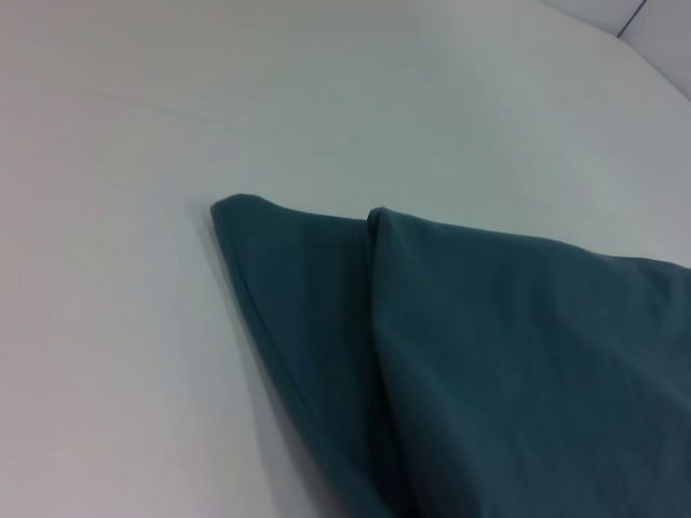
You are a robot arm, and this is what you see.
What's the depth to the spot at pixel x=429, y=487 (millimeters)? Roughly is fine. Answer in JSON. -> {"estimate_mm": 237}
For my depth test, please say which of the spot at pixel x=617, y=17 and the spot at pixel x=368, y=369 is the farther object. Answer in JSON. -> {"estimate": "spot at pixel x=617, y=17"}
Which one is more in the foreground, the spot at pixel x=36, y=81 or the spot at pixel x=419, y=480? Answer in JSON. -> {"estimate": "spot at pixel x=419, y=480"}
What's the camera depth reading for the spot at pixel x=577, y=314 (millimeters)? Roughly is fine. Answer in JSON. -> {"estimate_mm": 373}
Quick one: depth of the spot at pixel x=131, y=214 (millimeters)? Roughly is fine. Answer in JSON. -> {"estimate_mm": 282}
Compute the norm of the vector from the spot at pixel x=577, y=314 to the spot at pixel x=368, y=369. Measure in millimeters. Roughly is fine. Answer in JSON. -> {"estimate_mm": 160}
